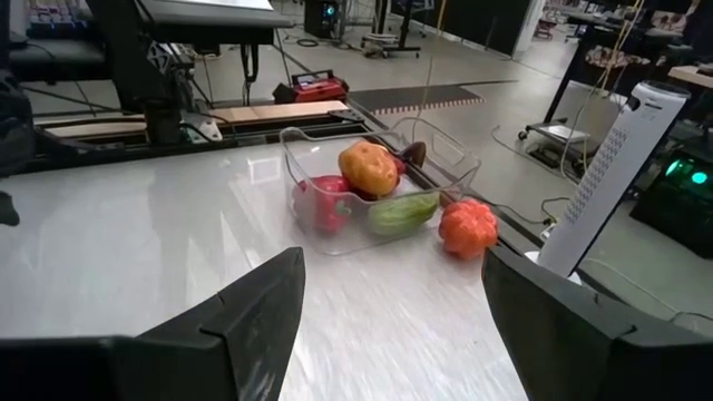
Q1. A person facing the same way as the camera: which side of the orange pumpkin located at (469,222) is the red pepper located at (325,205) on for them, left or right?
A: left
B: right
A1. A

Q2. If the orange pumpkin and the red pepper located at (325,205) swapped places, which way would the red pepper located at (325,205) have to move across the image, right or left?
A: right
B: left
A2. A

